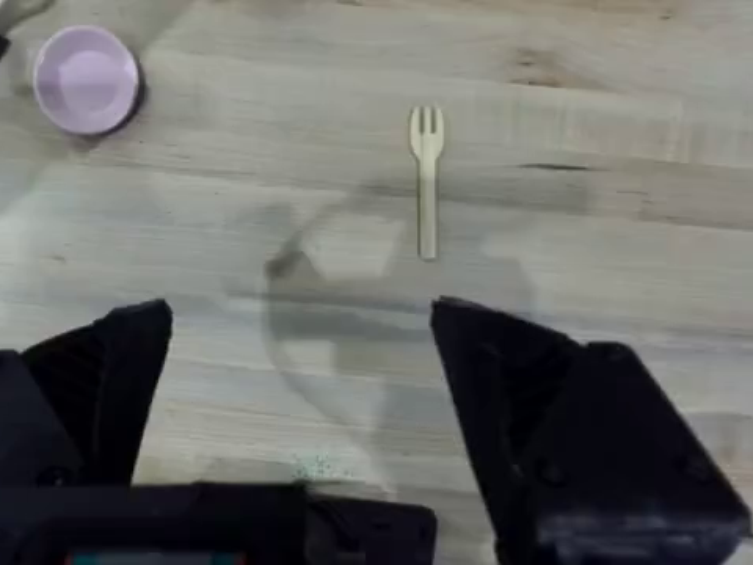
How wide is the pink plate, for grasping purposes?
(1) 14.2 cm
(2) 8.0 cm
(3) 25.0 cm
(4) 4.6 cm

2

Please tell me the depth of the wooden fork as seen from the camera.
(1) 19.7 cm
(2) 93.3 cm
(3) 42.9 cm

3

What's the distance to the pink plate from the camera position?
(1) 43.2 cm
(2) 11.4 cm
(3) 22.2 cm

1

